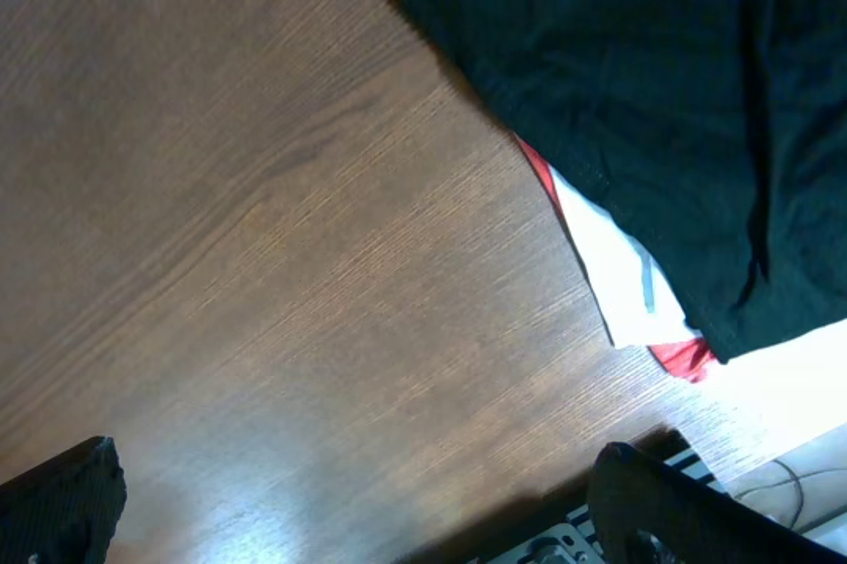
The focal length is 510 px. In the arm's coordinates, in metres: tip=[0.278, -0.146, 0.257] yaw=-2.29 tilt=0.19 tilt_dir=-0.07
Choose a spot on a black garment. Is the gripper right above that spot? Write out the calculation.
Black garment: at (683, 102)
Where the gripper would land: (403, 224)
Error right in the picture ≈ 0.159 m
Error up in the picture ≈ 0.079 m
Picture right, in the arm's axes = (cos(yaw), sin(yaw)) = (cos(-2.29), sin(-2.29)) = (-0.659, -0.752)
Picture up, in the arm's axes = (-sin(yaw), cos(yaw)) = (0.752, -0.659)
Move = error right × picture right + error up × picture up = 0.159 × (-0.659, -0.752) + 0.079 × (0.752, -0.659) = (-0.045, -0.172) m
Goal = tip + move = (0.278, -0.146) + (-0.045, -0.172) = (0.233, -0.318) m
Distance to move = √((-0.045)² + (-0.172)²) = 0.178 m
Lined up (within 0.02 m)? 0.178 ≥ 0.02, so no
